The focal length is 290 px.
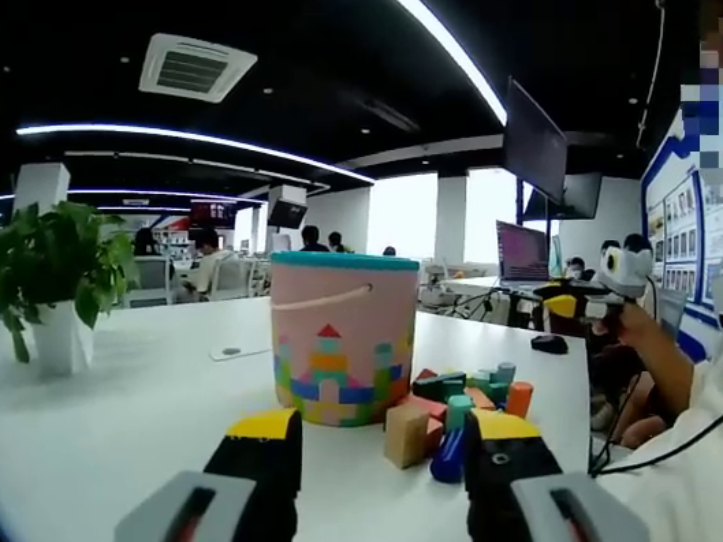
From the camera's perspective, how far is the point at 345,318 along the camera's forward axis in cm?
29.9

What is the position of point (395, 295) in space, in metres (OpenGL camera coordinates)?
(0.037, -0.027, -0.313)

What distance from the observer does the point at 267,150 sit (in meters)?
3.993

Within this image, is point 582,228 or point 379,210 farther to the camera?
point 379,210

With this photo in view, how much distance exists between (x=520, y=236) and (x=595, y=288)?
745 mm

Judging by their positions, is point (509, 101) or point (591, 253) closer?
point (509, 101)

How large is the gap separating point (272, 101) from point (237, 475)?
3913 mm

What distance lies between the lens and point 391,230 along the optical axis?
5.797 metres

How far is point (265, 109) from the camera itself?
327.6 centimetres

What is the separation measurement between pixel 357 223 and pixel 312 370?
608.6cm

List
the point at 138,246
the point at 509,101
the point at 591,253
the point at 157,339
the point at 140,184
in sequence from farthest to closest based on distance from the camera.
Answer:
the point at 140,184 → the point at 591,253 → the point at 138,246 → the point at 509,101 → the point at 157,339

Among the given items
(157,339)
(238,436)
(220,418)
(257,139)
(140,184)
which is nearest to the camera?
(238,436)

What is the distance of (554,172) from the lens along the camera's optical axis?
1022 millimetres

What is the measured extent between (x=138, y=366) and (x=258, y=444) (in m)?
0.496

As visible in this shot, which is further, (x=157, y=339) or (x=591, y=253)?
(x=591, y=253)

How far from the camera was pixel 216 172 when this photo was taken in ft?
18.244

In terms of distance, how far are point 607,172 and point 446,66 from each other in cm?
305.7

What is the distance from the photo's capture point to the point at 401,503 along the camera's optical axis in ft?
0.602

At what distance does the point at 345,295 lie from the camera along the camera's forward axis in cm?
29.5

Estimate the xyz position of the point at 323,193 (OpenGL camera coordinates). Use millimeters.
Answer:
(-958, 1941, -6955)

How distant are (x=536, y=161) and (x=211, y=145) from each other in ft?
16.472

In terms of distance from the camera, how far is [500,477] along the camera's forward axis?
0.056 meters

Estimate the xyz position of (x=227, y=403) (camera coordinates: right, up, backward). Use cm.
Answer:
(-18.5, -17.6, -33.1)
